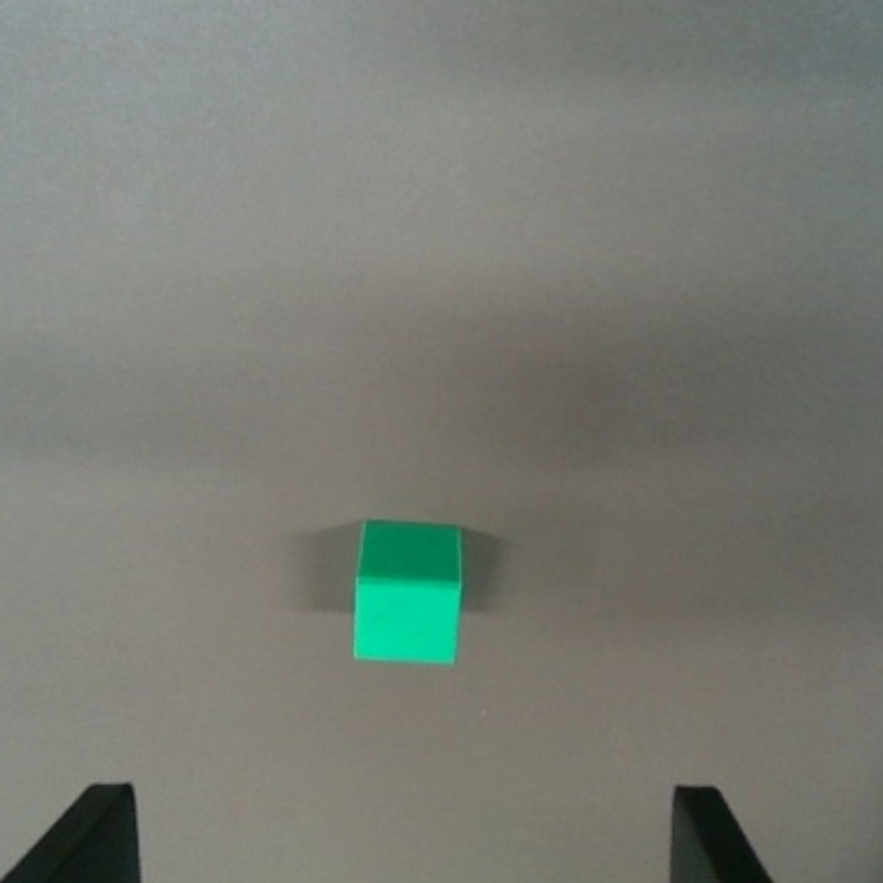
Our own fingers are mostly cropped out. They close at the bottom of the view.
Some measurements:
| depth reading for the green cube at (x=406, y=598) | 11 inches |
